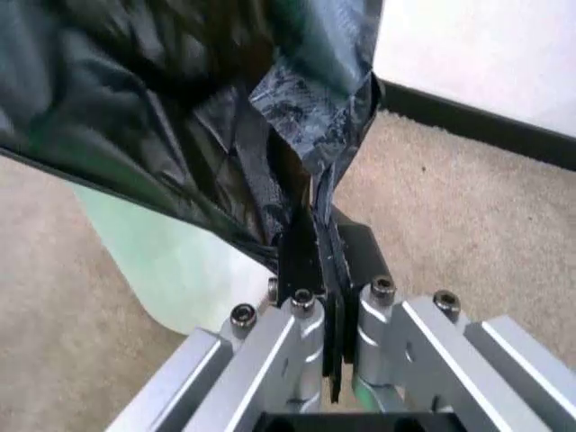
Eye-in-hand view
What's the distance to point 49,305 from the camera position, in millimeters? Approx. 359 mm.
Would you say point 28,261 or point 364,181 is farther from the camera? Point 364,181.
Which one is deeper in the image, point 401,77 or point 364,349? Point 401,77.
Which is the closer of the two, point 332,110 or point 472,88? Point 332,110.
